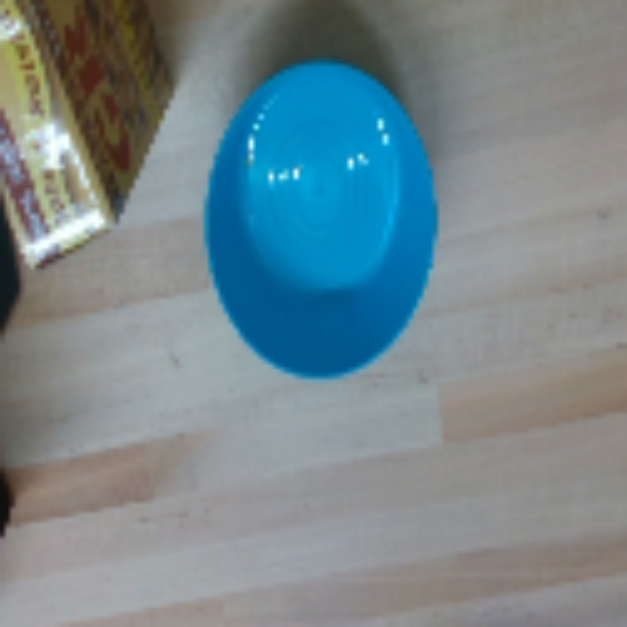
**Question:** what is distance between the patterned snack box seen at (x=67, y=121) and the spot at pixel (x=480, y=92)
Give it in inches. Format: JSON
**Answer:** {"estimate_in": 9.9}

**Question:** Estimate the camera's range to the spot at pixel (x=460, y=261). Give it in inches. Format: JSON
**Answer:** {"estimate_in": 16.9}

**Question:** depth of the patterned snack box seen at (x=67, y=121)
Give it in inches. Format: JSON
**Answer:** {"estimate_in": 10.5}

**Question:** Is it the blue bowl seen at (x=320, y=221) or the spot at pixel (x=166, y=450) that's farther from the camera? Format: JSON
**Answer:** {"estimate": "spot at pixel (x=166, y=450)"}

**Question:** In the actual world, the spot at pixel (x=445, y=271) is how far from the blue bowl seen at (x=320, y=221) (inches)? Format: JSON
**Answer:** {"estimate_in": 3.6}

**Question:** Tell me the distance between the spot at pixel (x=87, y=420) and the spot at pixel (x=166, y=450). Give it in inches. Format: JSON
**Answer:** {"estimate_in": 2.5}

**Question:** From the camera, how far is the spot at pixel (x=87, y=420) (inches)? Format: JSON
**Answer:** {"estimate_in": 19.1}

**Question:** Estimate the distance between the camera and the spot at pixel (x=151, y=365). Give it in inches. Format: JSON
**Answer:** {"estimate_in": 18.4}

